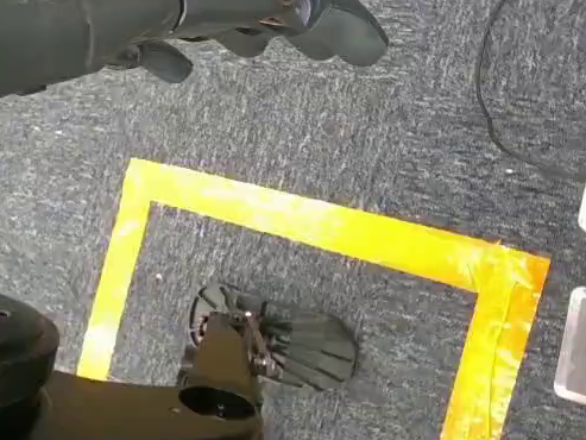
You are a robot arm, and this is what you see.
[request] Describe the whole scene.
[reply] The camera looks down at a grey speckled carpet marked with strips of yellow-orange tape that form part of a rectangle. Dark robot parts reach in from the left and bottom, with a black foot-like part inside the taped outline. A thin dark cord lies at the upper right, and pale objects are partly visible at the right edge.
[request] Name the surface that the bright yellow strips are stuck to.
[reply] The grey speckled carpet
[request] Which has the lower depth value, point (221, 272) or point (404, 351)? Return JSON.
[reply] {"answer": "point (404, 351)"}
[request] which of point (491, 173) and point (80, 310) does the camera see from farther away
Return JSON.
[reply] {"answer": "point (80, 310)"}
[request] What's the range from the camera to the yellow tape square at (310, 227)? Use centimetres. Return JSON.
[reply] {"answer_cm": 67.8}
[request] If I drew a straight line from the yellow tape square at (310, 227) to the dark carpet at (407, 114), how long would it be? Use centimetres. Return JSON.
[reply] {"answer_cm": 18.8}
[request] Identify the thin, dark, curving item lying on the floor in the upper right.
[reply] A black cable or cord
